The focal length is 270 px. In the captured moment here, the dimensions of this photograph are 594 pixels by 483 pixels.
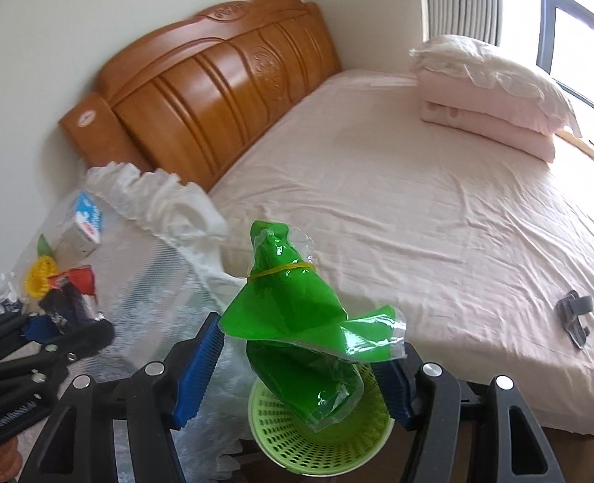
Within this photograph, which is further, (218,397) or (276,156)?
(276,156)

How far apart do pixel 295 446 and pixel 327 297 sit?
561 mm

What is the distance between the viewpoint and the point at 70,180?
1.849 feet

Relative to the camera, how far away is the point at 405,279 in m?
0.548

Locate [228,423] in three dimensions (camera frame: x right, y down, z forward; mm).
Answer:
(-158, 423, 498)

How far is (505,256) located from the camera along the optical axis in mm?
526

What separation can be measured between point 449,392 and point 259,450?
1.006m

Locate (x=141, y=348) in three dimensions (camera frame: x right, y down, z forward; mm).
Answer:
(-197, 135, 276)

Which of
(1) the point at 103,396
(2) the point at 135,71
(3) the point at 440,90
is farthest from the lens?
(3) the point at 440,90

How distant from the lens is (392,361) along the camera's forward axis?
79mm

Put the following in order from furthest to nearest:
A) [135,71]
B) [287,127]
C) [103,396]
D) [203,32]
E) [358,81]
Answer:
1. [358,81]
2. [287,127]
3. [203,32]
4. [135,71]
5. [103,396]

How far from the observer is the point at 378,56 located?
1267 millimetres

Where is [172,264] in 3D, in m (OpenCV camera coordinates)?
(-0.162, 0.029, 0.318)

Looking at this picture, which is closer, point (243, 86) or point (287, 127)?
point (243, 86)

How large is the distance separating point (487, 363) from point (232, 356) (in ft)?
1.697

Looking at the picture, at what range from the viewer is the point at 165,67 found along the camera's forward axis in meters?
0.627

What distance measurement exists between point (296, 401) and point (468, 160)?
958mm

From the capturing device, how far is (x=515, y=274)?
0.491 metres

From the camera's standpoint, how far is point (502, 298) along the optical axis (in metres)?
0.463

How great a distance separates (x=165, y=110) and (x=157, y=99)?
0.149ft

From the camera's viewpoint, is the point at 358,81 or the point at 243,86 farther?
the point at 358,81

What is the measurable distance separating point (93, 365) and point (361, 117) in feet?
3.743

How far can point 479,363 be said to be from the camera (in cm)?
41.4
